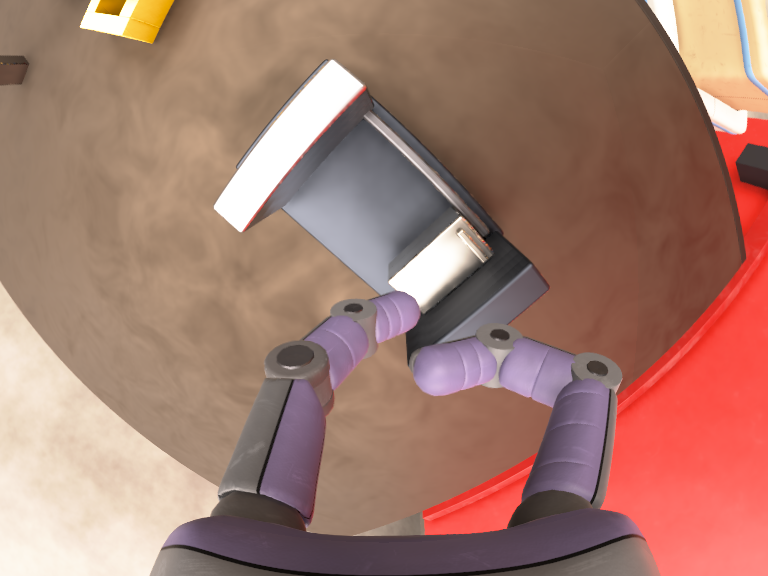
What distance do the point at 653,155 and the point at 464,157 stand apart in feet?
0.52

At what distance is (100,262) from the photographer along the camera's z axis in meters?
0.22

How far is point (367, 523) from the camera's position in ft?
1.26

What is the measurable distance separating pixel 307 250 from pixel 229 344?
0.370 feet

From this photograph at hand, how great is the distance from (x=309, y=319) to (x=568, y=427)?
0.20m

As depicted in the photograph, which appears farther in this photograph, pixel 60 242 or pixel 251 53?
pixel 60 242

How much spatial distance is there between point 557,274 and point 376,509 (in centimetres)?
36.4

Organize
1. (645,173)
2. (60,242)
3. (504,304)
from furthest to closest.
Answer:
1. (60,242)
2. (645,173)
3. (504,304)

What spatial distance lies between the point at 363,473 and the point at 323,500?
0.10 meters

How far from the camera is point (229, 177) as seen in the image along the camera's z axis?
19.1 centimetres

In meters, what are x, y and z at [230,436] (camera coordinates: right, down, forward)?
(-0.169, 0.164, 0.304)

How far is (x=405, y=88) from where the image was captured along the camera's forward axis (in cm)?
16.8

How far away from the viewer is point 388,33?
0.499 feet

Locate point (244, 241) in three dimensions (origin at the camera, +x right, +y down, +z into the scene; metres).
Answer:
(-0.097, -0.032, 0.211)

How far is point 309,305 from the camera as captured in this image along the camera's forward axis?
9.08 inches

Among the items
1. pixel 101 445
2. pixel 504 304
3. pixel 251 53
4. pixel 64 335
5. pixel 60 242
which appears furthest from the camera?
pixel 101 445

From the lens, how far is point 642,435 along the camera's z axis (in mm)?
457

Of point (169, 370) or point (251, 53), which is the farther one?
point (169, 370)

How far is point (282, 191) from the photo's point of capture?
12.8 cm

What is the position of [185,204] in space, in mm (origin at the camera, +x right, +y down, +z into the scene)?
(-143, -60, 199)

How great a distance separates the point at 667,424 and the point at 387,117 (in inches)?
28.12

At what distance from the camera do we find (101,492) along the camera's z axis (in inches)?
19.22

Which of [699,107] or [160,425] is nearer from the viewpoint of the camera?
[699,107]
